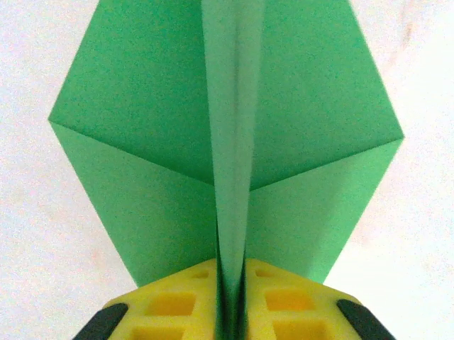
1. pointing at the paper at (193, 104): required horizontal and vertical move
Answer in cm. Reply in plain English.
Move 1.2 centimetres left and 5.3 centimetres up.
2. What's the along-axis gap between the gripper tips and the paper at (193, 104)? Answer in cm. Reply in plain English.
1.6 centimetres.
